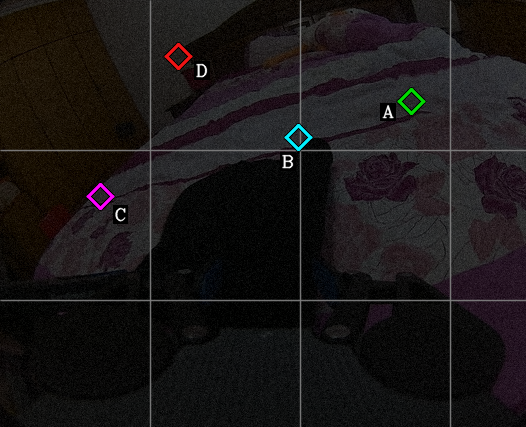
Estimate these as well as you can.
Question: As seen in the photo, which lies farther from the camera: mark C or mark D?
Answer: mark D

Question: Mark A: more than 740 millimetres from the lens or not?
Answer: nope

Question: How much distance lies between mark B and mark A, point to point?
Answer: about 215 millimetres

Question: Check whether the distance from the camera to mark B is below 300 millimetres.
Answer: nope

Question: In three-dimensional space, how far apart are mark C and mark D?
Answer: about 1949 millimetres

